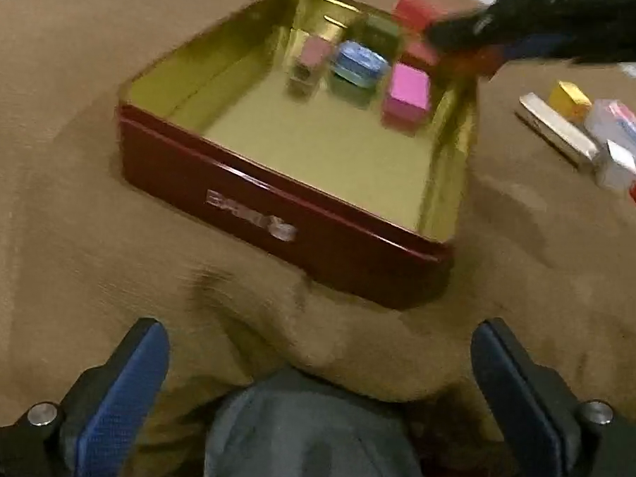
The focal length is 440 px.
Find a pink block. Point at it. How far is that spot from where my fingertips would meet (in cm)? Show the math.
Where the fingertips would meet: pixel (317, 314), depth ~ 13.1 cm
Pink block: pixel (407, 94), depth ~ 31.9 cm
Ahead = object depth - fingertip depth = 31.9 - 13.1 = 18.8 cm
Right of the fingertips ~ 6.8 cm
Down from the fingertips ~ -11.5 cm
Distance = sqrt(ahead**2 + right**2 + down**2) = sqrt(18.8**2 + 6.8**2 + (-11.5)**2) = 23.1 cm
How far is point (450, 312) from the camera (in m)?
0.22
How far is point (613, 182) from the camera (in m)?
0.32
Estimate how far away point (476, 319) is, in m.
0.21
